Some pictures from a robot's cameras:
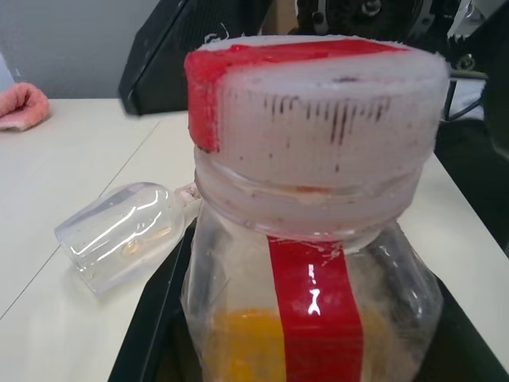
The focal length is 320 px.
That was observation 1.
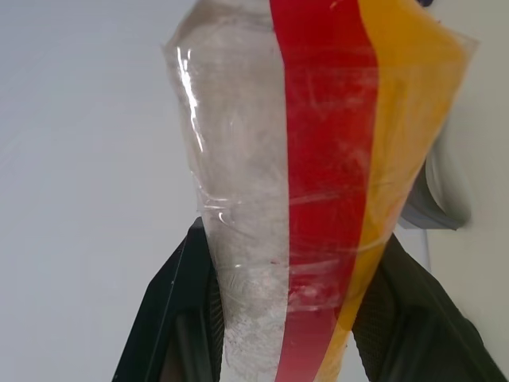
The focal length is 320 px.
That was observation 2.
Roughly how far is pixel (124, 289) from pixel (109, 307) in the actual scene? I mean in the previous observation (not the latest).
Roughly 1.6 centimeters.
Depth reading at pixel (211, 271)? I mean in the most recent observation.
Roughly 6.7 centimeters.
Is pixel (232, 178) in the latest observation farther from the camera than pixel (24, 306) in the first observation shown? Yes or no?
No.
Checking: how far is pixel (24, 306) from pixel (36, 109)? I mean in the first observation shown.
Roughly 40.3 centimeters.
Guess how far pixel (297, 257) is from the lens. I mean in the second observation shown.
Roughly 6.3 centimeters.
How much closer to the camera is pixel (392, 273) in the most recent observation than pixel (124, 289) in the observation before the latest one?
17.7 centimeters.
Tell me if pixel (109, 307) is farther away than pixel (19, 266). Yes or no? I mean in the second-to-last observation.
No.
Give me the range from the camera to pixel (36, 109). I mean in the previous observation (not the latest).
Roughly 50.8 centimeters.
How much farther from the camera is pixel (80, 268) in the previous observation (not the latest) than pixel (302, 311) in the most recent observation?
14.3 centimeters.
